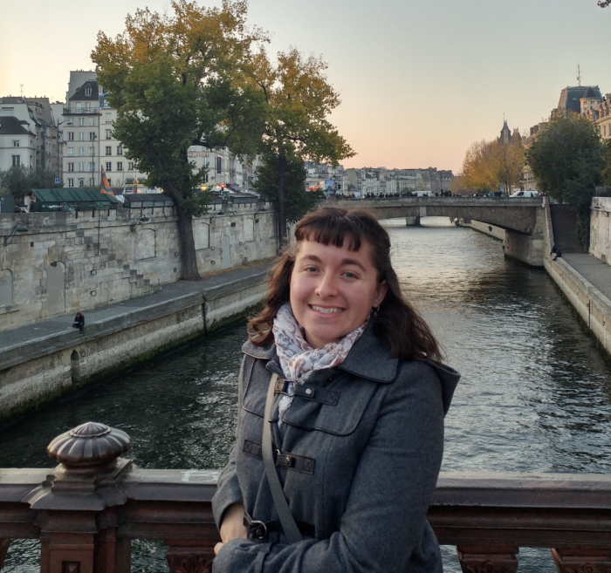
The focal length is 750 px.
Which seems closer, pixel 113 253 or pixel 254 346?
pixel 254 346

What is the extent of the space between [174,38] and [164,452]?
67.0 feet

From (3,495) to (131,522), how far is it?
0.48 metres

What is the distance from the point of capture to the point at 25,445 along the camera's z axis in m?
14.0

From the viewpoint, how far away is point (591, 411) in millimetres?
15516

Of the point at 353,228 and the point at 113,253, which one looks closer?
the point at 353,228

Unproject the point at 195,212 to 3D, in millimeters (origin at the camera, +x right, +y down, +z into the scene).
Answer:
(-4247, -2877, 29078)

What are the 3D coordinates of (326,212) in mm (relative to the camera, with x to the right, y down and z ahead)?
(63, -229, 2311)

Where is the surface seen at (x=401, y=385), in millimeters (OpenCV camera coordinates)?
(257, 263, 2002)

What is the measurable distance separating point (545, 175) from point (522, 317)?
20.3m

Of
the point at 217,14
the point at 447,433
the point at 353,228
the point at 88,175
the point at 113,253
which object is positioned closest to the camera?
the point at 353,228

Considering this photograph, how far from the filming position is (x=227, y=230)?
34844 millimetres

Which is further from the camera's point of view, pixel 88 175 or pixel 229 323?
pixel 88 175

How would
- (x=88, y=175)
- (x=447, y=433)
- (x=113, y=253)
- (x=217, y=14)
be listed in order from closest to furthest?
(x=447, y=433) → (x=113, y=253) → (x=217, y=14) → (x=88, y=175)

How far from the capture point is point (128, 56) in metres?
28.6

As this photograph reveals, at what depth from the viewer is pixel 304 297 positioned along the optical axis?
2.30 meters

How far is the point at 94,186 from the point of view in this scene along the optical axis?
5978 centimetres

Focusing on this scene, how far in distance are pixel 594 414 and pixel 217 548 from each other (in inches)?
573

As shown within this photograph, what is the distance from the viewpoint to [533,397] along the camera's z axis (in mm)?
16625

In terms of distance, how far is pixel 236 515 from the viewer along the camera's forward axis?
7.49ft

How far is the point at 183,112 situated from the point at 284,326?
85.5ft

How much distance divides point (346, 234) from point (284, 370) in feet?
1.48

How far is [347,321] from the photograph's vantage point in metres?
2.23
